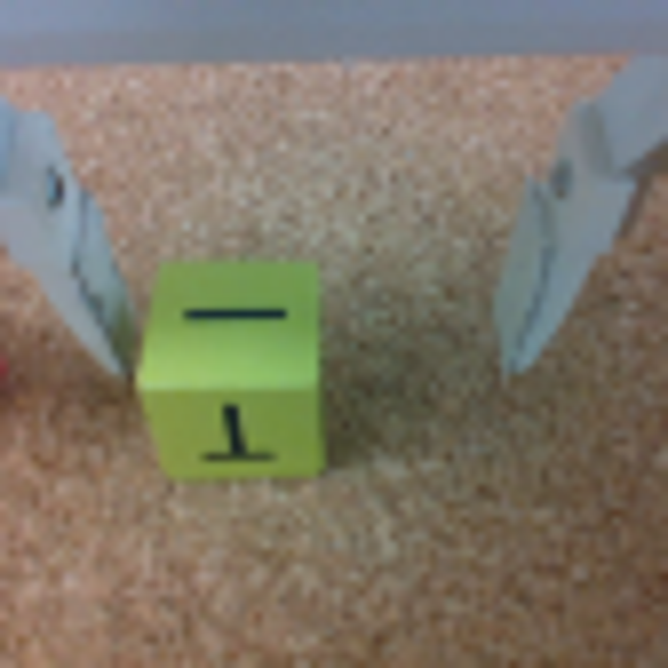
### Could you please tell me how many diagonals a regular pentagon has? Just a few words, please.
Five diagonals

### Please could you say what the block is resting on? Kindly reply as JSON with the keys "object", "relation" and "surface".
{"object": "block", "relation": "on", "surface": "speckled brown surface"}

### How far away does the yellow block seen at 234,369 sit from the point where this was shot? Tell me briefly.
Estimated at 15.3 cm.

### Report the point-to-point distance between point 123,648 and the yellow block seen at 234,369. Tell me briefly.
Somewhere around 5.6 cm.

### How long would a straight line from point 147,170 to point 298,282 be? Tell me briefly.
Close to 9.6 cm.

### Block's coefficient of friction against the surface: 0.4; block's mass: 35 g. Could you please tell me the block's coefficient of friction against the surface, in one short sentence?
The block's coefficient of friction against the surface is 0.4.

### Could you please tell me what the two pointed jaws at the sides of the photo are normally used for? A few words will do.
Gripping and picking up objects

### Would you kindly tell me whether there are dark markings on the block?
Yes, there are.

